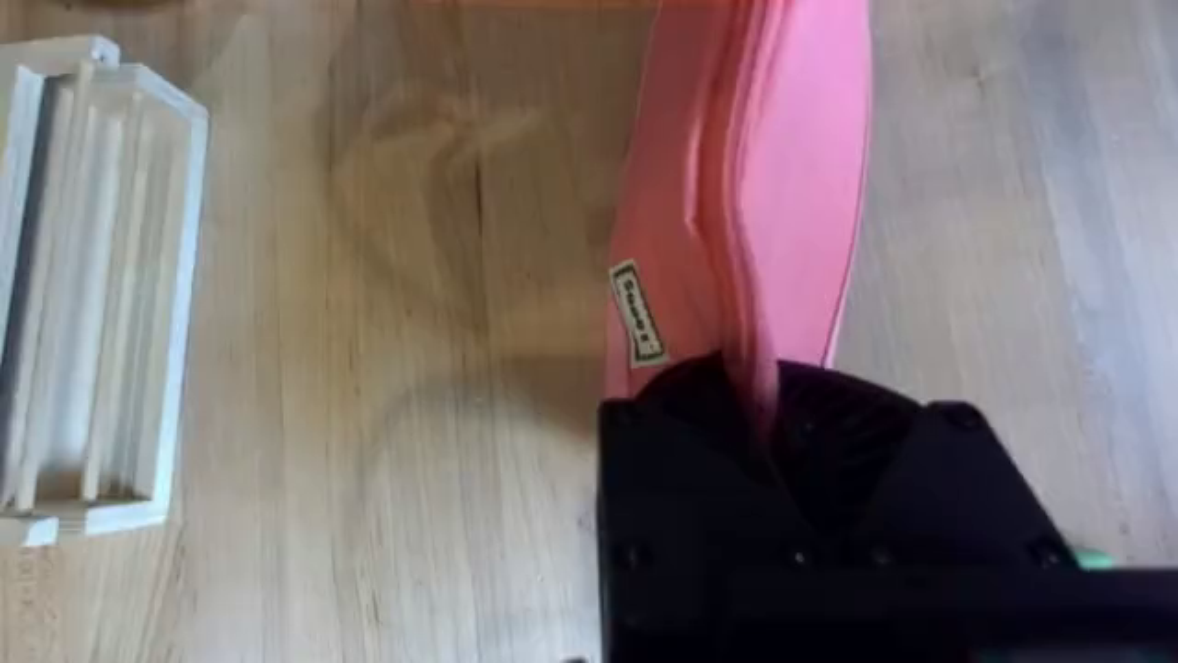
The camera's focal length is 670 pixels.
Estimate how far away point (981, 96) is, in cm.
27.5
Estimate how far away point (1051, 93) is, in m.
0.27
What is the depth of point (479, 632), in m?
0.26
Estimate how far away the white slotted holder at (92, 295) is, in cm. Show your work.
True size ~ 18.6 cm
Opposite edges: (104, 39), (104, 533)
Size in pixels = 533 - 39 = 494 px
Distance = focal length * true size / size in pixels = 670 * 18.6 / 494 = 25.2 cm
